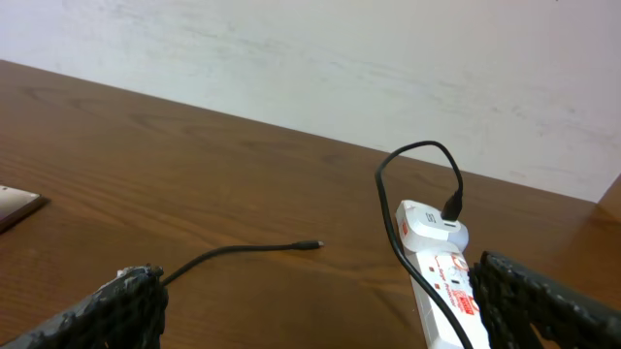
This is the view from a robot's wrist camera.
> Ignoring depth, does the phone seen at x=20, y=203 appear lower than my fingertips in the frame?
No.
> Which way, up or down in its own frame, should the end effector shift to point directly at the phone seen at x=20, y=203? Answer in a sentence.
Move down.
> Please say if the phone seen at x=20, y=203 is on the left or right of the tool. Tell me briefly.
Left, as far as I can tell.
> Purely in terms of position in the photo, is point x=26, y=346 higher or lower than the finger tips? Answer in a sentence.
Point x=26, y=346 is lower in the photo.
